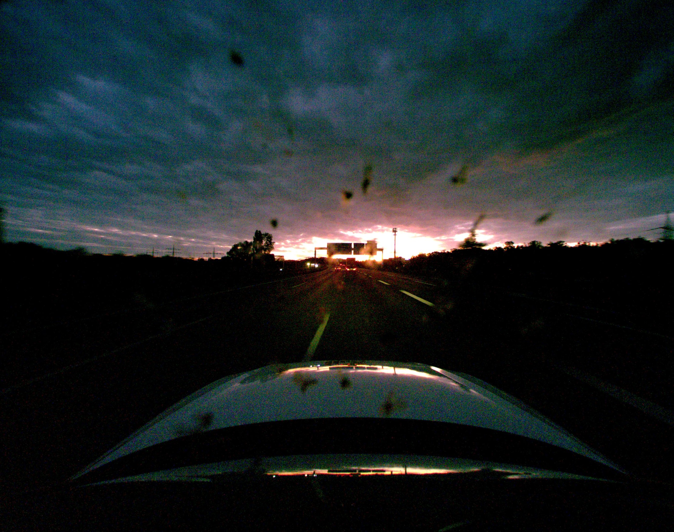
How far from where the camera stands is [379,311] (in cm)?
859

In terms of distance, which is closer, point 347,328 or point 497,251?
point 347,328

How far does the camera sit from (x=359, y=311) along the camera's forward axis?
8.49 m

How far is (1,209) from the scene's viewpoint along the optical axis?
3471 centimetres

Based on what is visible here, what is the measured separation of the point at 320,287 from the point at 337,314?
10508 mm

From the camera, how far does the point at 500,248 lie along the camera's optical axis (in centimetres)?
3434

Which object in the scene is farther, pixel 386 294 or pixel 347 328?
pixel 386 294

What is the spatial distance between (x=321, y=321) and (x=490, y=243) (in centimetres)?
3515

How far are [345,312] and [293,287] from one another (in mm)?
11508

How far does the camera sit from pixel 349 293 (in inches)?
566

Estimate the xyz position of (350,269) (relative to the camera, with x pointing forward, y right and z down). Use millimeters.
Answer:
(71716, 2640, 1330)

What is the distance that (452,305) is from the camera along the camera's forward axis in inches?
374

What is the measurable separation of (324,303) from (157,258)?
57.4 m

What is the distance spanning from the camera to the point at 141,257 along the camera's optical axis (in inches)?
1862

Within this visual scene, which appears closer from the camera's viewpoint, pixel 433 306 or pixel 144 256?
pixel 433 306

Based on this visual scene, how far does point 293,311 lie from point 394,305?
3.82m

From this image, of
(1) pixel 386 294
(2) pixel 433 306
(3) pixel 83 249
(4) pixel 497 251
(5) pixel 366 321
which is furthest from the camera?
(3) pixel 83 249

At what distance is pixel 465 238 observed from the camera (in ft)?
115

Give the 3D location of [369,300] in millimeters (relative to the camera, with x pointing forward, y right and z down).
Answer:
(11043, 1199, 1577)

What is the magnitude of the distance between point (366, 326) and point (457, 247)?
115 ft

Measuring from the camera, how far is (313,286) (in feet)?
65.6

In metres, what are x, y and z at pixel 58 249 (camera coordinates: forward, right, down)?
(35.04, -39.38, -2.10)

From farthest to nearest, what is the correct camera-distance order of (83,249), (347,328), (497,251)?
(83,249) > (497,251) > (347,328)
